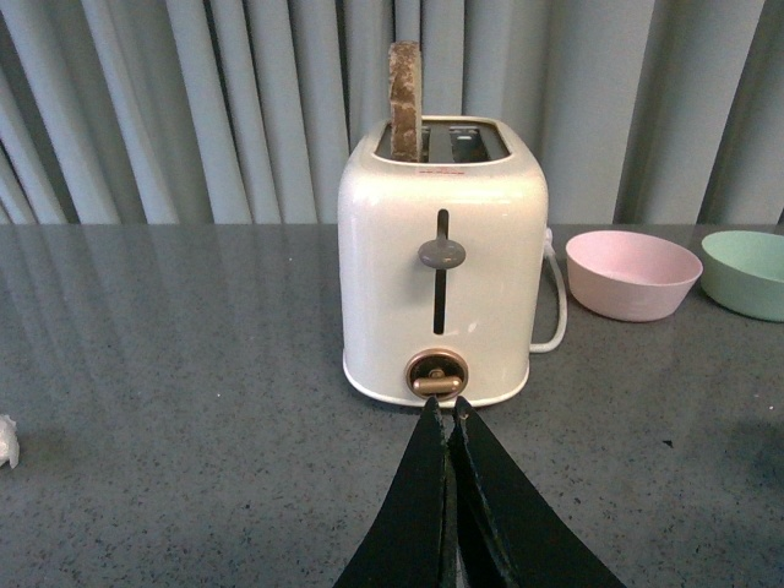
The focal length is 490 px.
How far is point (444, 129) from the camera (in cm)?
40.8
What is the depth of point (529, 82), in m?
0.592
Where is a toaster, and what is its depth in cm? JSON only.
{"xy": [442, 232], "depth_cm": 26.2}
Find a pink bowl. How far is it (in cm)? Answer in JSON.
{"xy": [646, 290], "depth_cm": 40.5}
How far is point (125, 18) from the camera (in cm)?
53.9
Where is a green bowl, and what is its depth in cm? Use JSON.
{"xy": [736, 281], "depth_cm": 42.9}
